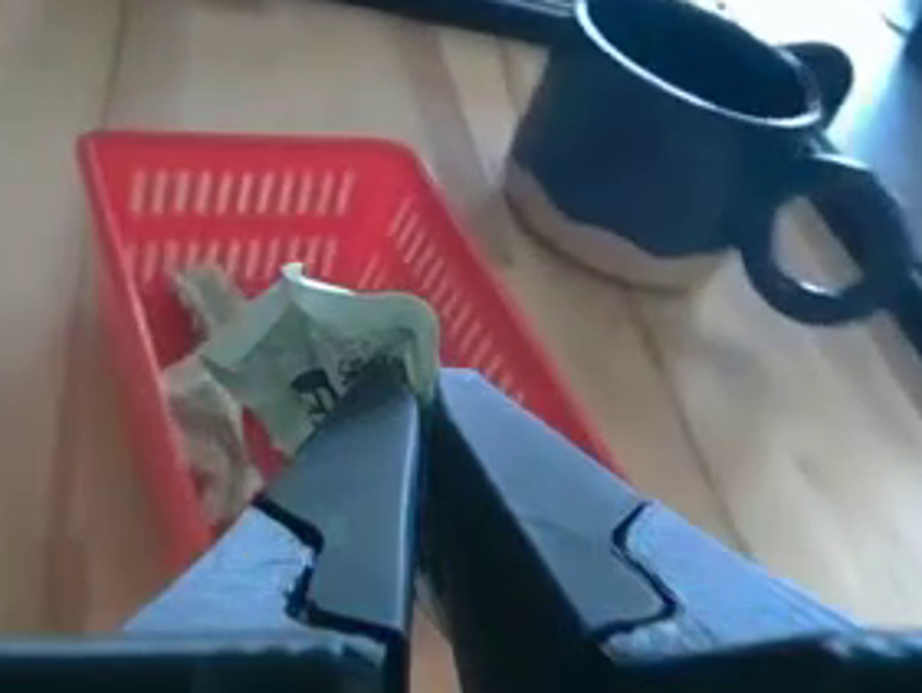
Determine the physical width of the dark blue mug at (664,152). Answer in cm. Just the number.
15.0
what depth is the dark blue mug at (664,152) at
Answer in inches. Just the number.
15.4
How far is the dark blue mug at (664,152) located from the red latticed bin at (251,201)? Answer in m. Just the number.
0.156
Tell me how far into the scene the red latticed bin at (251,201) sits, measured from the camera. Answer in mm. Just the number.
343
